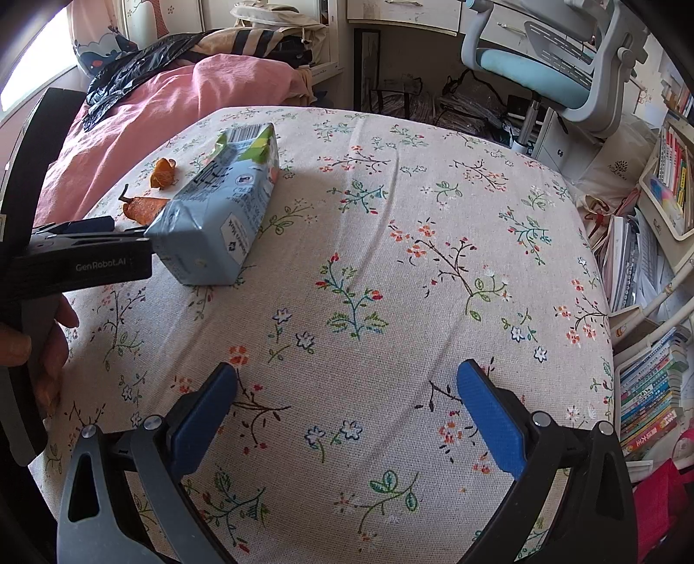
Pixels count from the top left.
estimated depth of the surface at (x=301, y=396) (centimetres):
10.6
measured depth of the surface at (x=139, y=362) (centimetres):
11.0
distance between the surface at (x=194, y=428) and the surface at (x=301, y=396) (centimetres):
4.9
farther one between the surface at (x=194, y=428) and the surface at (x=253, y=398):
surface at (x=253, y=398)
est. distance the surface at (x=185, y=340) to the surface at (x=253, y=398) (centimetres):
5.0
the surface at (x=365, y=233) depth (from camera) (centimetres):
15.9
